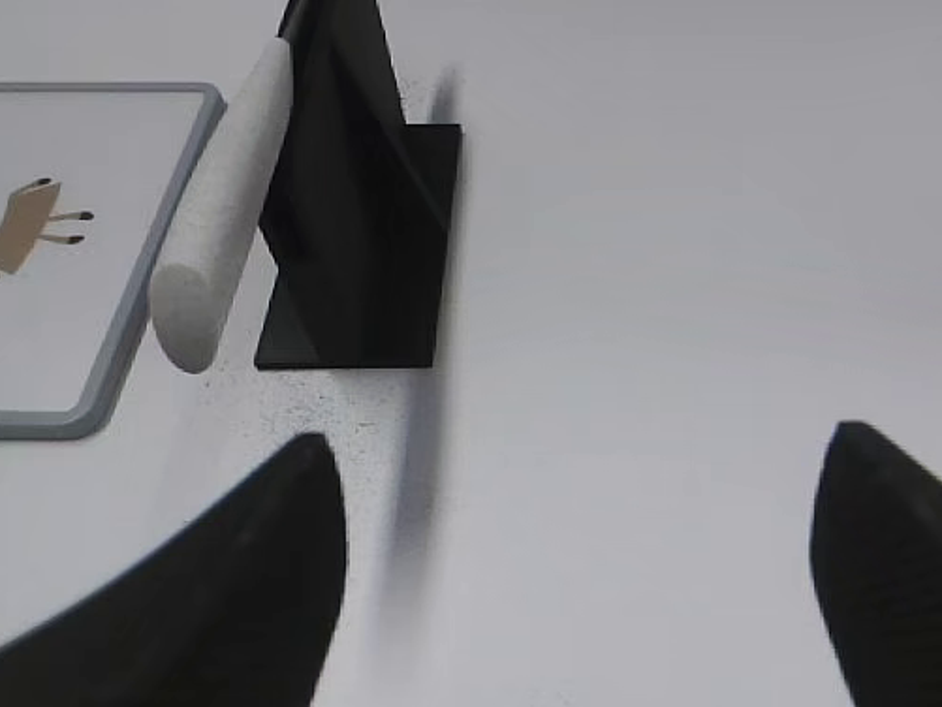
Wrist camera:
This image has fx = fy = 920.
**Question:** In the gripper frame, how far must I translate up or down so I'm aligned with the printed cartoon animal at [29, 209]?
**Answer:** 7.0 cm down

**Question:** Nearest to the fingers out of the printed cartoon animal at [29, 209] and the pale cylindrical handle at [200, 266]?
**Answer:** The pale cylindrical handle

